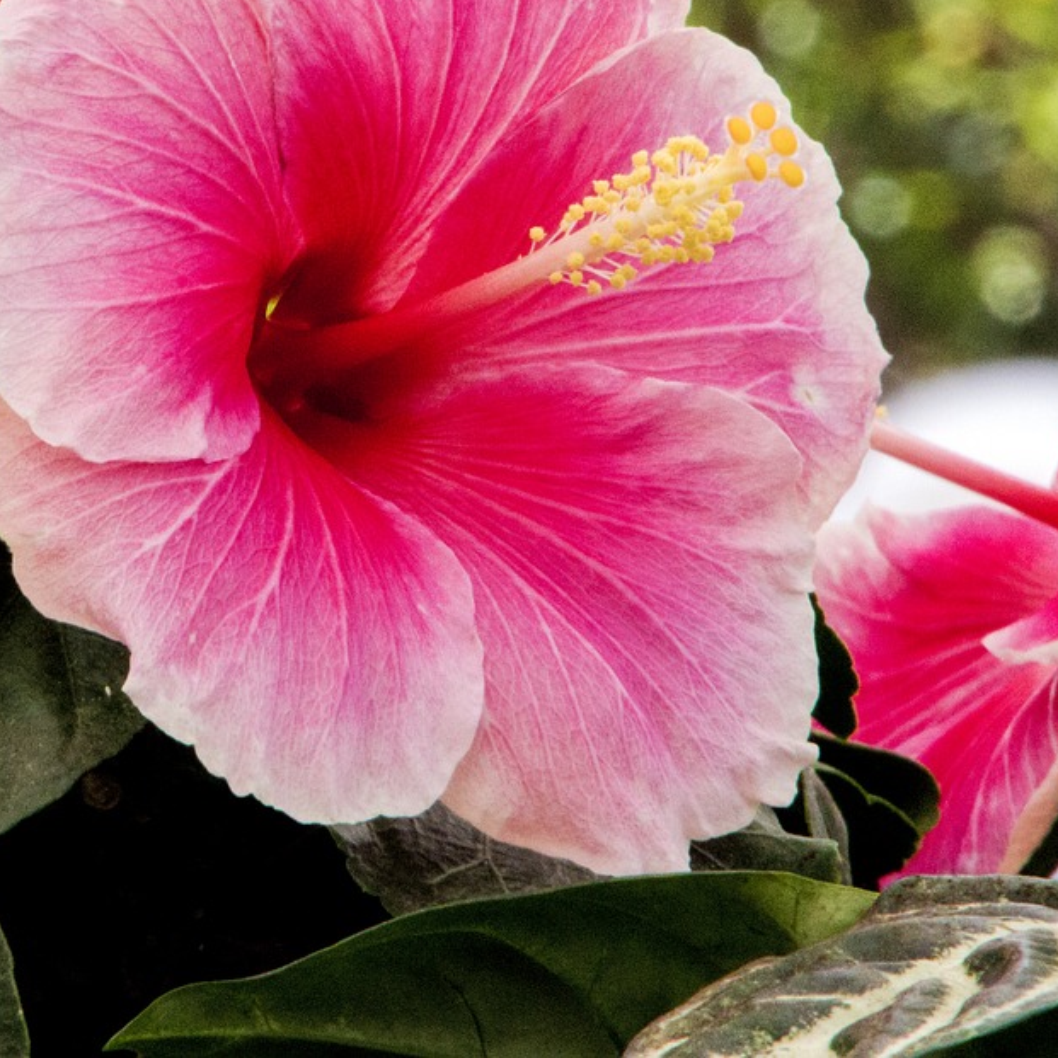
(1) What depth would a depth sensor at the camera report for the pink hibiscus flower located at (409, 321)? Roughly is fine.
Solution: 0.38 m
